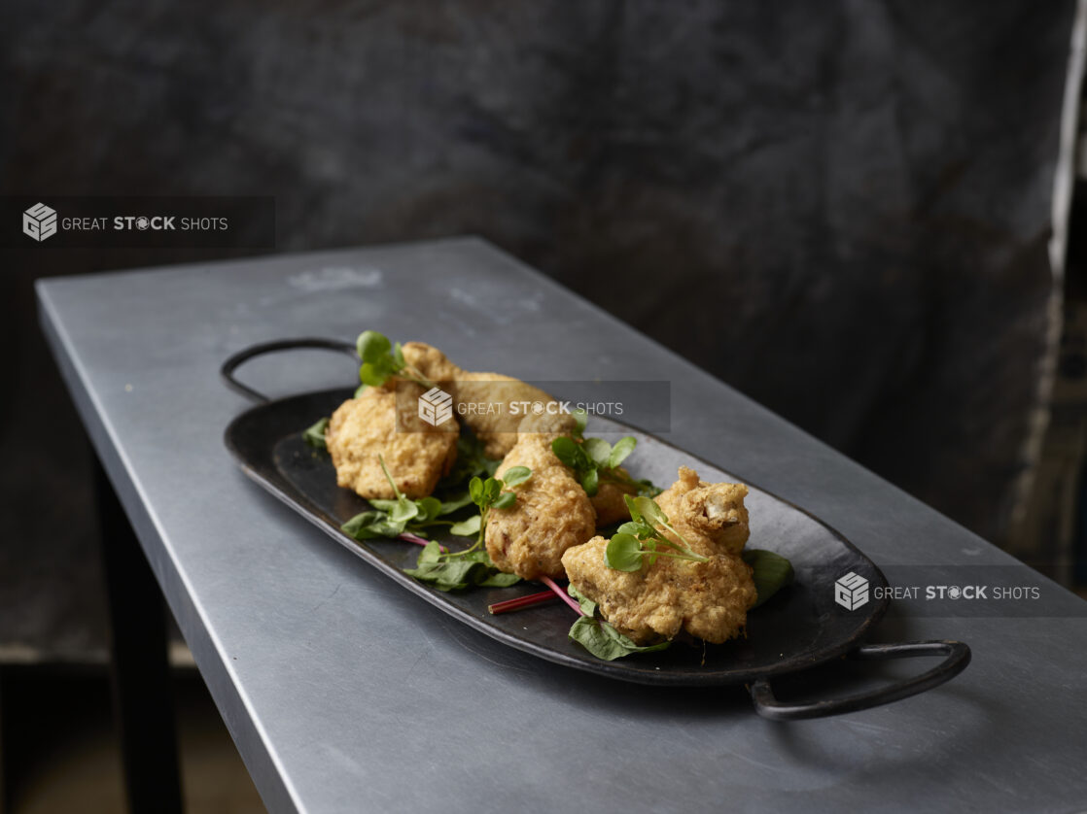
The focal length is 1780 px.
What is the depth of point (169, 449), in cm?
114.5
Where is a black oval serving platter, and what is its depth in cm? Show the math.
Location: (543, 627)
Opposite edges: (228, 449), (957, 671)
Size in pixels = sqrt((957 - 228)^2 + (671 - 449)^2) = 762 px
True size: about 39.5 cm
Depth = focal length * true size / size in pixels = 1780 * 39.5 / 762 = 92.3 cm
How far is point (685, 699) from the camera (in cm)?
87.0
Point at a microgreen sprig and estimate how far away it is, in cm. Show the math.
Location: (646, 538)
Opposite edges: (611, 538), (708, 558)
Size in pixels = sqrt((708 - 611)^2 + (558 - 538)^2) = 99 px
True size: about 4.9 cm
Depth = focal length * true size / size in pixels = 1780 * 4.9 / 99 = 88.1 cm
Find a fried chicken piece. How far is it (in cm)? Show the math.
Location: (678, 580)
Opposite edges: (601, 614), (747, 527)
Size in pixels = sqrt((747 - 601)^2 + (614 - 527)^2) = 170 px
True size: about 8.4 cm
Depth = focal length * true size / size in pixels = 1780 * 8.4 / 170 = 88.0 cm
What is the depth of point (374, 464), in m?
1.03
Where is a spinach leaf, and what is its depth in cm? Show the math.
Location: (607, 639)
Opposite edges: (570, 629), (665, 648)
Size in pixels = sqrt((665 - 570)^2 + (648 - 629)^2) = 97 px
True size: about 4.8 cm
Depth = focal length * true size / size in pixels = 1780 * 4.8 / 97 = 88.1 cm
